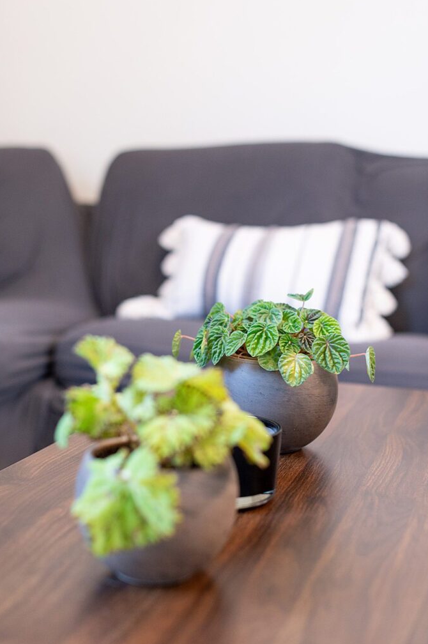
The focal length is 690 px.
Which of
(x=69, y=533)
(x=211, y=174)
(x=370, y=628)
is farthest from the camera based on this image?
(x=211, y=174)

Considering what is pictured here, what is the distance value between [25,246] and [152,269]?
0.42 metres

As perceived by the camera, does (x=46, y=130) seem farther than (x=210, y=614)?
Yes

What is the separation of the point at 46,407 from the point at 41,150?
1.02 m

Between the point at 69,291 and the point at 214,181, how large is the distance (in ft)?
1.84

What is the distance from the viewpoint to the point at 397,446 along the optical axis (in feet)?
2.92

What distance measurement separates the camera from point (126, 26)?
7.75 ft

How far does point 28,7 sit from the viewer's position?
8.22 feet

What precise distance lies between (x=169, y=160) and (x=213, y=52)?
0.43m

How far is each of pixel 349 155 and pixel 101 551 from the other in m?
1.71

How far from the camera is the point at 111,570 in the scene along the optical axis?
568 millimetres

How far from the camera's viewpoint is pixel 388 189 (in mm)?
1863

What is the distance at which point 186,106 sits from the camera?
7.67 ft

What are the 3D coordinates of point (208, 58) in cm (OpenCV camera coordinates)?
(-2, -87, 227)

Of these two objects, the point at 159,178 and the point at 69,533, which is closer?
the point at 69,533

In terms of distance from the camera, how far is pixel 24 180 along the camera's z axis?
7.25 feet

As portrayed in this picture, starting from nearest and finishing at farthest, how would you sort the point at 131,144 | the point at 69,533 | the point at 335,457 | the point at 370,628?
the point at 370,628 < the point at 69,533 < the point at 335,457 < the point at 131,144

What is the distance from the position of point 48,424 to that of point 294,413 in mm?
1040

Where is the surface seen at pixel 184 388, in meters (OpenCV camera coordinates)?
(-0.02, 0.05, 0.53)

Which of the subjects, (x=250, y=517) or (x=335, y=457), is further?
(x=335, y=457)

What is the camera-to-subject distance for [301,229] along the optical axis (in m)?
1.79

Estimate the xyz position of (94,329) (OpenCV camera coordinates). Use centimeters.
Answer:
(-30, 2, 172)

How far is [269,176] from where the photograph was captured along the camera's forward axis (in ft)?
6.48
